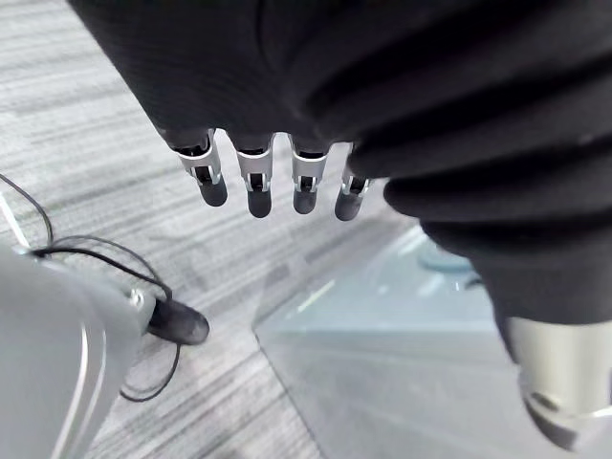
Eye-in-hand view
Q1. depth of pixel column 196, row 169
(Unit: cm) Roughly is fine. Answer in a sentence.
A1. Looking through the camera, pixel column 196, row 169 is about 15cm away.

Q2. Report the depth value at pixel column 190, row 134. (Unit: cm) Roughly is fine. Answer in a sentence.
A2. The camera sees pixel column 190, row 134 at a depth of 10cm.

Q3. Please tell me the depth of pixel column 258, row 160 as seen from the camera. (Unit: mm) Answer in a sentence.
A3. From the viewpoint of this photo, pixel column 258, row 160 is 150mm away.

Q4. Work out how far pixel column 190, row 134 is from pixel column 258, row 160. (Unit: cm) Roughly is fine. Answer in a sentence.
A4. Going straight from pixel column 190, row 134 to pixel column 258, row 160 covers 5cm.

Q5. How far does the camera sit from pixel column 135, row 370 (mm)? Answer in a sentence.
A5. The distance from the camera to pixel column 135, row 370 is 492mm.

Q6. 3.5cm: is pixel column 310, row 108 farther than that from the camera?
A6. yes

